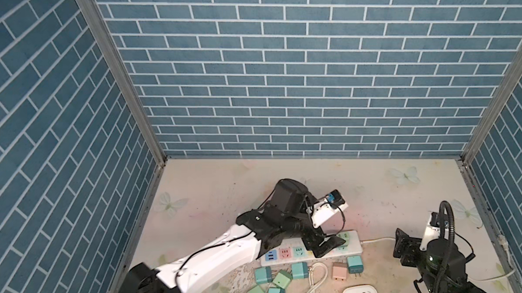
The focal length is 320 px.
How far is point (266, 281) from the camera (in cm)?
90.8
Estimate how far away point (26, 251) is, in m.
0.657
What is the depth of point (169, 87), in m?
1.035
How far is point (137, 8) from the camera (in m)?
0.858
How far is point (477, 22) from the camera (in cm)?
88.9
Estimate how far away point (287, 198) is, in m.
0.636
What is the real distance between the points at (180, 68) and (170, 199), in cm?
43.6
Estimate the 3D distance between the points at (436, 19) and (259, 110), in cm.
59.4
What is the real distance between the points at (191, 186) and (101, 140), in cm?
32.0
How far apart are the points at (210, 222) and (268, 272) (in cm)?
27.7
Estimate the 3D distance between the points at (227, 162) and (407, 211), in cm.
67.7
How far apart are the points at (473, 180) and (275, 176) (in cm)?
75.9
